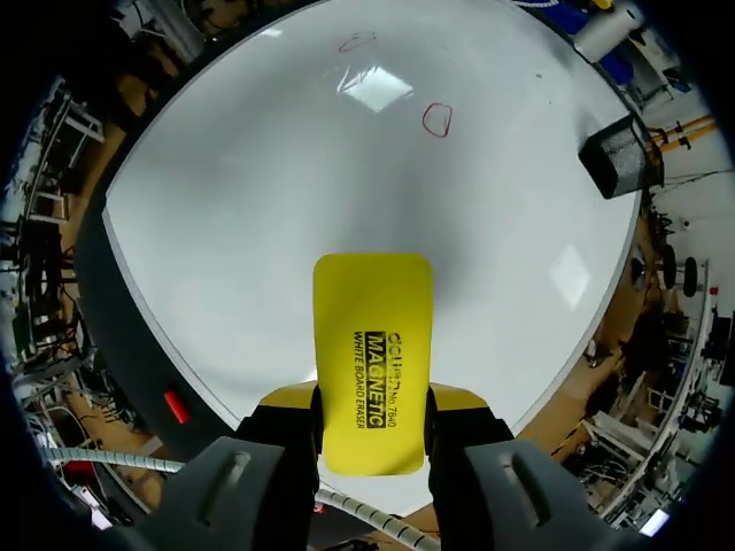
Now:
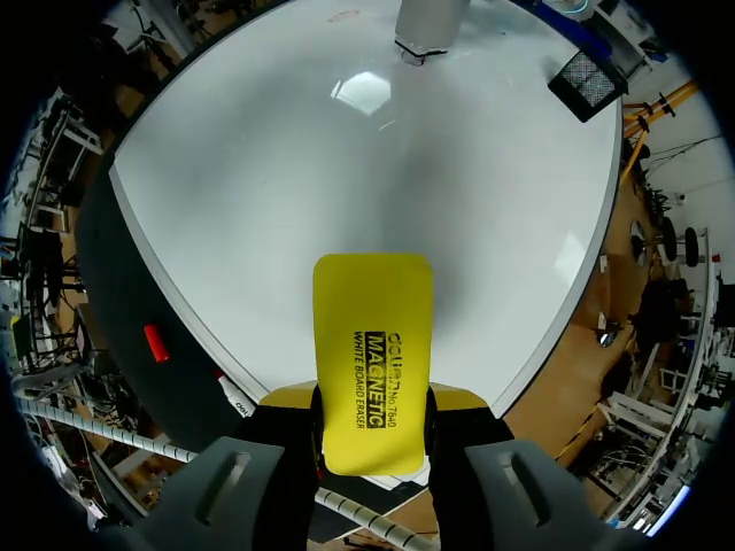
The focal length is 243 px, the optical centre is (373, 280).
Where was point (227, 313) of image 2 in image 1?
[246, 404]
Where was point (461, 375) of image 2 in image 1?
hidden
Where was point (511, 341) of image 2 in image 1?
hidden
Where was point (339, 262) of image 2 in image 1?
moved
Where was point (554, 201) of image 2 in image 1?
[553, 310]
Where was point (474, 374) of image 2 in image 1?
hidden
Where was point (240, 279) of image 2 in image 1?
[255, 380]
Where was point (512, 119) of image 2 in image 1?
[534, 215]
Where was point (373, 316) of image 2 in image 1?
moved
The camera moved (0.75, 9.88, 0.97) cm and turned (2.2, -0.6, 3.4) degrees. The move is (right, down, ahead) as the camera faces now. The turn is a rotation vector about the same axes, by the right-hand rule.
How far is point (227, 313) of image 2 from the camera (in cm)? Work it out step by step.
In image 1: (246, 404)
Lens distortion: too large to triangulate
Depth by eye ≈ 16.3 cm
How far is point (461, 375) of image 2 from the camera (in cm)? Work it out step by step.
In image 1: hidden, so can't triangulate
Depth by eye ≈ 16.5 cm
